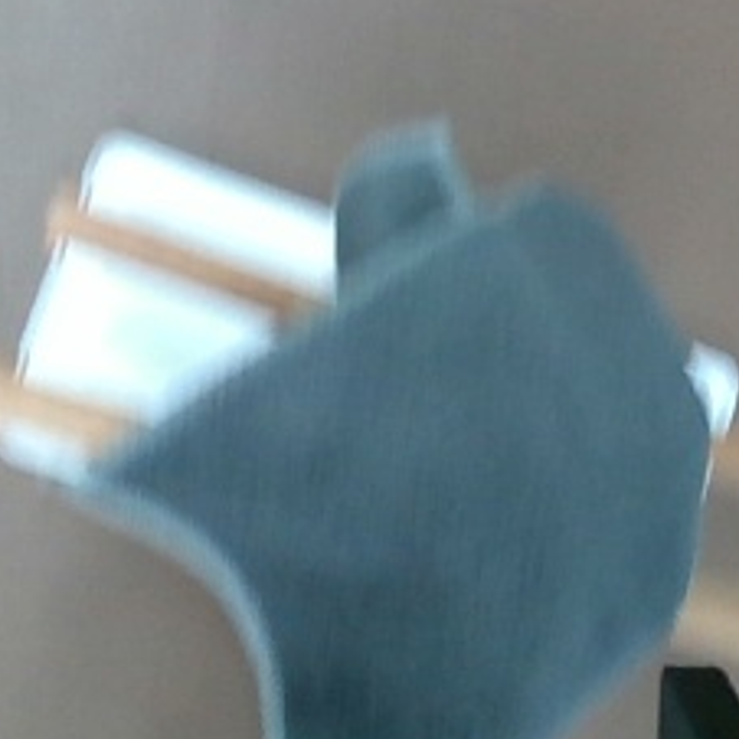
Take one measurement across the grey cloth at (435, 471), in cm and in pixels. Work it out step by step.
Actual span ≈ 13.2 cm
Opposite edges: (248, 647), (643, 278)
Apparent span = √((643 - 248)² + (647 - 278)²) = 541 px
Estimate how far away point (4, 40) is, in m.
0.412
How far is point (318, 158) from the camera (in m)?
0.431
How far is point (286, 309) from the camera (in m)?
0.330
